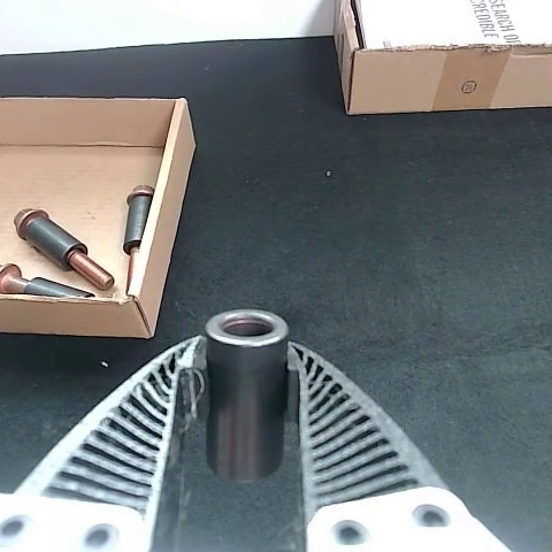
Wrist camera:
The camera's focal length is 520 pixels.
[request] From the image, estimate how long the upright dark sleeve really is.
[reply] 1.6in
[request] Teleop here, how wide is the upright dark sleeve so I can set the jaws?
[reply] 0.7in
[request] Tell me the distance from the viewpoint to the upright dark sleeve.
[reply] 4.7in
